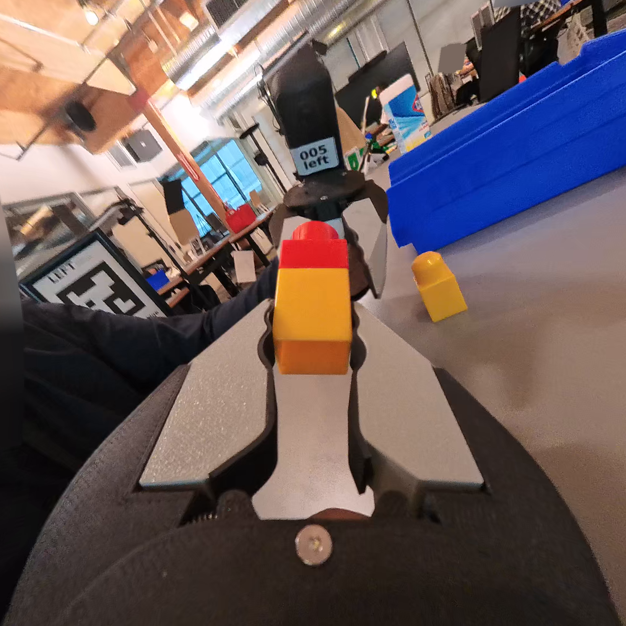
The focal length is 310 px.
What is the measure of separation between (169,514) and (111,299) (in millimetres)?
936

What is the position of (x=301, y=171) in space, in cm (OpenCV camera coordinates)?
(-1.1, -13.1, 29.8)

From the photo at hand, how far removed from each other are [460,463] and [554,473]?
122mm

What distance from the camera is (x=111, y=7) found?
3587mm

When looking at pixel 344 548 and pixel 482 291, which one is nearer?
pixel 344 548

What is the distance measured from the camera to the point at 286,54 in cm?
141.6

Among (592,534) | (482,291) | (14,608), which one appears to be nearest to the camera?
(14,608)

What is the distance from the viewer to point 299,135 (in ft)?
0.868

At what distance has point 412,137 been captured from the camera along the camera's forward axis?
832mm

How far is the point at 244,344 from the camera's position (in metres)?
0.102

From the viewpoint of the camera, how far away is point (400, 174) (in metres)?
0.553

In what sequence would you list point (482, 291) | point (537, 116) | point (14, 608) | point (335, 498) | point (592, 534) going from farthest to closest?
point (537, 116)
point (482, 291)
point (335, 498)
point (592, 534)
point (14, 608)

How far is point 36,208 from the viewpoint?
4.023 metres

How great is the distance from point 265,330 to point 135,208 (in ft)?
7.414

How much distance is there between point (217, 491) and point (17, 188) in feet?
17.596

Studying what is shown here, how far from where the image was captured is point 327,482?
8.13 inches

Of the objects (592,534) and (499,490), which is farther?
(592,534)

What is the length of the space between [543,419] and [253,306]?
0.356 meters

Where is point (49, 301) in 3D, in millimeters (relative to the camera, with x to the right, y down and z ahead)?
(-679, -28, 795)

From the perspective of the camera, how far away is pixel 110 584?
42 millimetres

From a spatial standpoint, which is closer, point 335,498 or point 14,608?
point 14,608

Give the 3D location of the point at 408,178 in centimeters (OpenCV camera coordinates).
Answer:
(11.0, -15.3, 36.7)

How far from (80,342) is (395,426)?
1.608 feet
